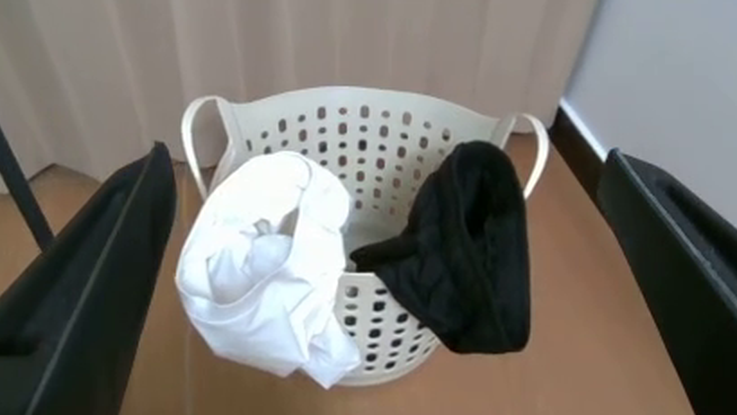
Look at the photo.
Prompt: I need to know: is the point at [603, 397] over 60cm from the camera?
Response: yes

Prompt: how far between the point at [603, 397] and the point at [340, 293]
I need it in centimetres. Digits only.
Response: 51.1

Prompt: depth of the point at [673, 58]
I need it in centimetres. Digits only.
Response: 97.9

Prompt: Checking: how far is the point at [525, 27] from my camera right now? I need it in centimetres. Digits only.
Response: 113.8

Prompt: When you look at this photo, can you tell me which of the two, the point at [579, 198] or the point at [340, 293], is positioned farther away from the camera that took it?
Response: point at [579, 198]

